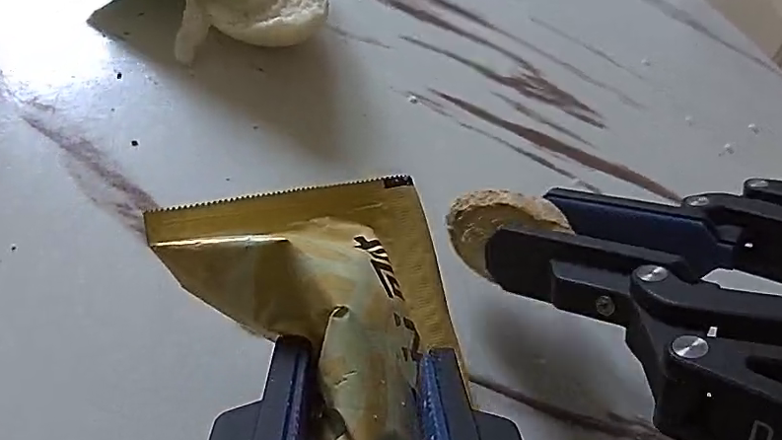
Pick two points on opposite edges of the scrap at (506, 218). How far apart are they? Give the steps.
Real size ≈ 2.7 cm
Edge pixels: (454, 249), (541, 198)
Apparent size = √((541 − 454)² + (249 − 198)²) = 101 px
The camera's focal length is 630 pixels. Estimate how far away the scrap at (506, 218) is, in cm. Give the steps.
Distance from the camera = focal length × real size ÷ apparent size = 630 × 2.7 ÷ 101 = 16.8 cm
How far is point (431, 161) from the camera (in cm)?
22.8
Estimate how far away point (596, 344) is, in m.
0.191
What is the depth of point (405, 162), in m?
0.225
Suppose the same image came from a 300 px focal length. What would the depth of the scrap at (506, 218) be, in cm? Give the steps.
Distance from the camera = focal length × real size ÷ apparent size = 300 × 2.7 ÷ 101 = 8.0 cm
